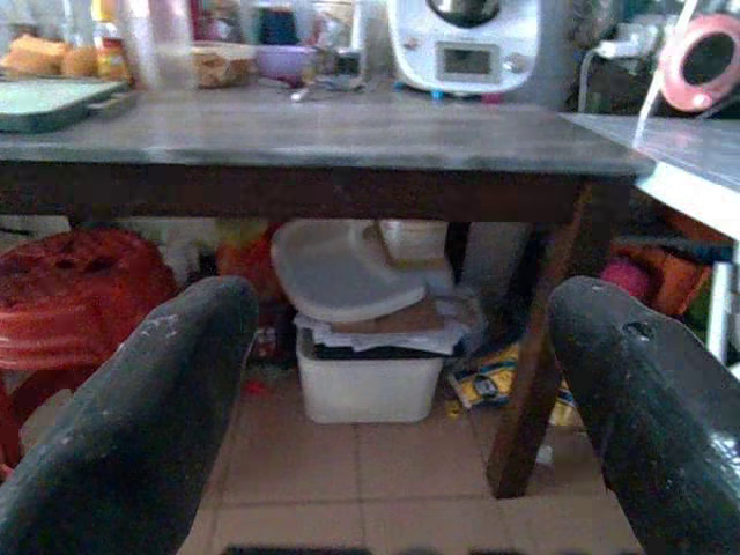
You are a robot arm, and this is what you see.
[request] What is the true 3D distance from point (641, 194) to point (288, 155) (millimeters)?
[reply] Roughly 436 millimeters
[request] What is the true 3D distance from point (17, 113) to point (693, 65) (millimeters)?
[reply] Roughly 986 millimeters
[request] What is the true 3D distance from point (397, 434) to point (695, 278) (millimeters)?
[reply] Roughly 719 millimeters
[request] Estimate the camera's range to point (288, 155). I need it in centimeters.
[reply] Roughly 50.7 centimeters
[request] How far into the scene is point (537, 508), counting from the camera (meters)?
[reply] Roughly 0.925 meters
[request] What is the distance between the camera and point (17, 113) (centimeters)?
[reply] Roughly 51.3 centimeters
